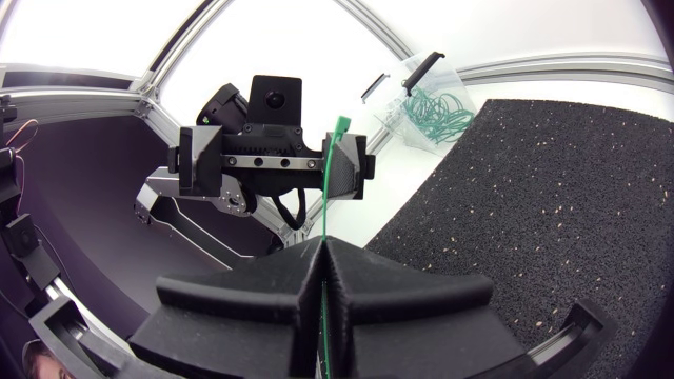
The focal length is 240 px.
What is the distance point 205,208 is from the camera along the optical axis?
69.14 inches

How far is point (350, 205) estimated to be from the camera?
695mm

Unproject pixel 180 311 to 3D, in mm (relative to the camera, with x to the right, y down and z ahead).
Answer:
(-31, 28, 38)

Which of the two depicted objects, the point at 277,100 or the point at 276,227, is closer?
the point at 277,100

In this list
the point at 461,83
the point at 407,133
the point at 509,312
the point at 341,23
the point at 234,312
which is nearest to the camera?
the point at 234,312

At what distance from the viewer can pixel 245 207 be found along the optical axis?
273 mm

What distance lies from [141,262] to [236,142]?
1.46m

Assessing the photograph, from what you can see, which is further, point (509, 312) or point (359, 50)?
point (359, 50)

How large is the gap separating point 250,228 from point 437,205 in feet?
5.53

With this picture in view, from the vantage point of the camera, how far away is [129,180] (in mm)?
1311

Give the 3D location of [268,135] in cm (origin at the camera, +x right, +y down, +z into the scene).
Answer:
(-4.8, -3.4, 18.8)

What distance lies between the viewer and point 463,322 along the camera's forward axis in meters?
0.04

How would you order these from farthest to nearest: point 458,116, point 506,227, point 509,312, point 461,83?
point 458,116
point 461,83
point 506,227
point 509,312

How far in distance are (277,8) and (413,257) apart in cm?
83.2

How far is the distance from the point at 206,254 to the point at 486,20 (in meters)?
0.75

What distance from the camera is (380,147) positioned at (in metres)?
0.79

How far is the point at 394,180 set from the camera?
1.911 ft

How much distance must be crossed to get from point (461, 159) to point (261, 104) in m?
0.37

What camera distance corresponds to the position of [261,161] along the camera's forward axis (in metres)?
0.18

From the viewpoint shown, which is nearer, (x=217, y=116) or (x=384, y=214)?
(x=217, y=116)

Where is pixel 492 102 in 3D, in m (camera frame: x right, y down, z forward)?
(0.353, -0.161, 0.406)

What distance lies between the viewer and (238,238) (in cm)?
180.2

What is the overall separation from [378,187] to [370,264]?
1.871 ft
